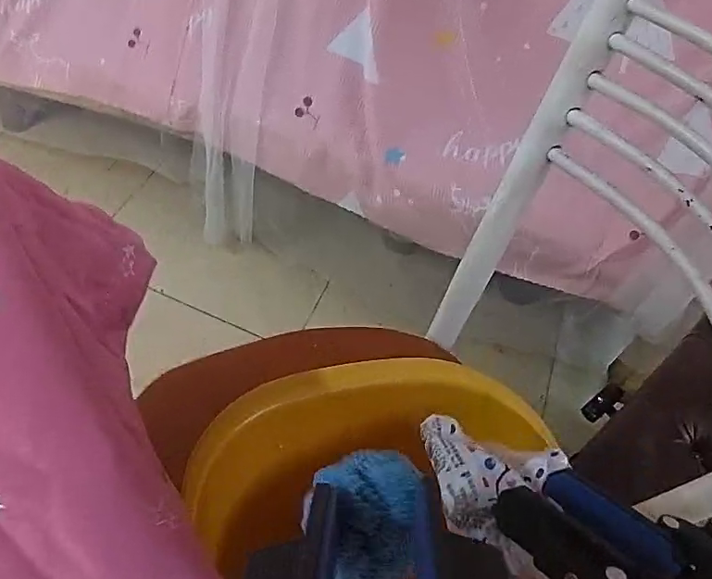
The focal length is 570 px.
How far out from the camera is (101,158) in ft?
4.149

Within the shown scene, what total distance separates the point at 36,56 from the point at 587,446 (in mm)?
1194

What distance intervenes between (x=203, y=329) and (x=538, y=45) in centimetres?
77.5

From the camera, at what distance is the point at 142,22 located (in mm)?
897

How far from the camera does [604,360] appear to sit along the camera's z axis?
112.9 centimetres

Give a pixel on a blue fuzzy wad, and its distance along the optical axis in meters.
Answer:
(374, 503), 0.117 meters

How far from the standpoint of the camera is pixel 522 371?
1.129 metres

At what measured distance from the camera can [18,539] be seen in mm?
128

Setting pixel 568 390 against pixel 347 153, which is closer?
pixel 347 153

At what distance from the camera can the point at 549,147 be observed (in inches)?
16.68

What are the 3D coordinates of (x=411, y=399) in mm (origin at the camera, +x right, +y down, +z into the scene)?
(33, 64, 328)

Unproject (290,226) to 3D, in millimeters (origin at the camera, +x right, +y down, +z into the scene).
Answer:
(-141, -136, 1214)

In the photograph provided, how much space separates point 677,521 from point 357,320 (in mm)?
964

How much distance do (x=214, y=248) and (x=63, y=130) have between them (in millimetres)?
568

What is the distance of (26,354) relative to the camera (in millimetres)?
162

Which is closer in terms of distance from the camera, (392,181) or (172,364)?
(392,181)

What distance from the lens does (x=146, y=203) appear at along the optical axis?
1204 millimetres
